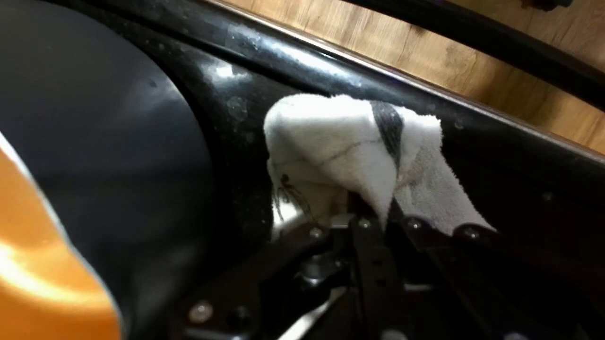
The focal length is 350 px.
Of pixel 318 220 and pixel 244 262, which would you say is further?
pixel 318 220

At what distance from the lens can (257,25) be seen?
0.21 metres

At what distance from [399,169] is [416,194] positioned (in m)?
0.02

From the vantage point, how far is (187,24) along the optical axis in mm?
204

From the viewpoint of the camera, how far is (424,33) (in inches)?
42.24

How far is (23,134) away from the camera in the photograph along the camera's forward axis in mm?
99

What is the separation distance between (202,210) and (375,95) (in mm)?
121

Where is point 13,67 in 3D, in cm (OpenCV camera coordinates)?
(-9.5, -3.4, 11.3)

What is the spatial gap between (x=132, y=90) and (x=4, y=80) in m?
0.06

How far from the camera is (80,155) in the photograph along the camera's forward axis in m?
0.11

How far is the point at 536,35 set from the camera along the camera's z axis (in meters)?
1.04

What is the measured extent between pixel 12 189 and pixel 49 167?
0.19 m

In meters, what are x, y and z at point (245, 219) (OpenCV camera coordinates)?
(-0.042, 0.034, 0.243)

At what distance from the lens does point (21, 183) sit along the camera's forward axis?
0.775 ft

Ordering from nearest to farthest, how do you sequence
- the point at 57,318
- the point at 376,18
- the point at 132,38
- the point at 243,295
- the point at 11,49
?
the point at 243,295, the point at 11,49, the point at 132,38, the point at 57,318, the point at 376,18

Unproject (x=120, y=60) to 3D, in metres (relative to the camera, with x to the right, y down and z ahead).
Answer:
(-0.089, -0.053, 0.167)

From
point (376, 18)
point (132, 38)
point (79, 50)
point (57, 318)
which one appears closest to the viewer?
point (79, 50)

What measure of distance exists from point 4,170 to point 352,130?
0.778 ft

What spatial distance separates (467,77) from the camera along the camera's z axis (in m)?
1.10

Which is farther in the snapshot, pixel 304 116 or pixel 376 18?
pixel 376 18

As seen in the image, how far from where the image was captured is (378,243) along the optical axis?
11.0cm

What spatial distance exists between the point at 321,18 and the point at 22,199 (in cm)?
101.4
